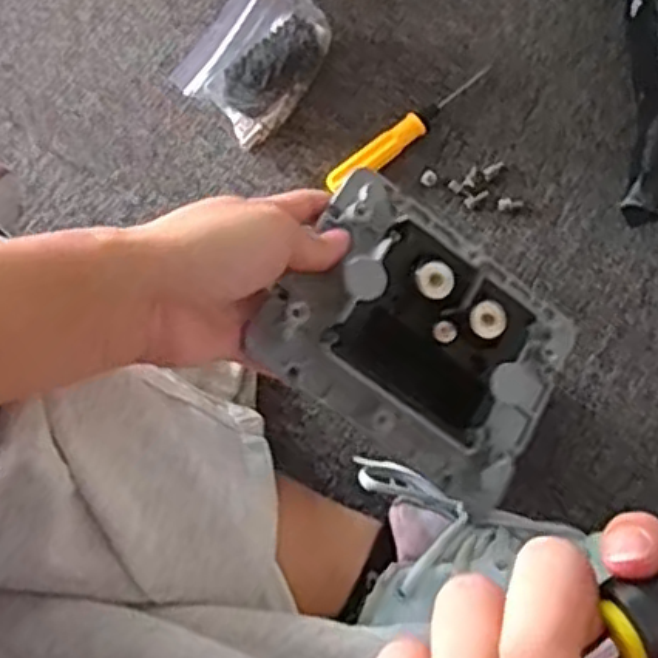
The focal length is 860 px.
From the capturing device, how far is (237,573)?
0.400 meters

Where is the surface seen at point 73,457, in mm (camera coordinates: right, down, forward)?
(-102, 49, 370)

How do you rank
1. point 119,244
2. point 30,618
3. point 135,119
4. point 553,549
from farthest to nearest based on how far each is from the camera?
point 135,119, point 30,618, point 119,244, point 553,549

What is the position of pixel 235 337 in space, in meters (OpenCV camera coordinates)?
(-0.043, 0.002, 0.410)

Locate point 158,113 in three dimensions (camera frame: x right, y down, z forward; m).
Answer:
(-0.110, -0.140, 0.551)

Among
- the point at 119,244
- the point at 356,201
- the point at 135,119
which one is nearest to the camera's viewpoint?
the point at 119,244

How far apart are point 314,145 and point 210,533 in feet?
0.816

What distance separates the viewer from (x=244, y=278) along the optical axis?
0.365 metres

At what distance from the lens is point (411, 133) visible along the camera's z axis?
0.520 m

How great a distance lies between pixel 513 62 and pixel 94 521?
0.361m

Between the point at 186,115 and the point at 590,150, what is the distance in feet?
0.843

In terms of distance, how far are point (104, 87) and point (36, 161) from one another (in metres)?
0.064

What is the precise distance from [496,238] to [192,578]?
250 millimetres

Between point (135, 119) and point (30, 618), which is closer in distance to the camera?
point (30, 618)

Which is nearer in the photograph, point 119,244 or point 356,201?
point 119,244

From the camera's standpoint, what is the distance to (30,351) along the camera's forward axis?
1.123 feet

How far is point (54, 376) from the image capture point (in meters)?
0.354

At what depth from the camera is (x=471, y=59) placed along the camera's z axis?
0.537 m

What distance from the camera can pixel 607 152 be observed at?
1.677ft

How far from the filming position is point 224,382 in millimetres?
504

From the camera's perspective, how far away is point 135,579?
0.391 meters

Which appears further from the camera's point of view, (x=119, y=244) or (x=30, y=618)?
(x=30, y=618)

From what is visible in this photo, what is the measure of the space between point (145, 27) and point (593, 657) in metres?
0.489
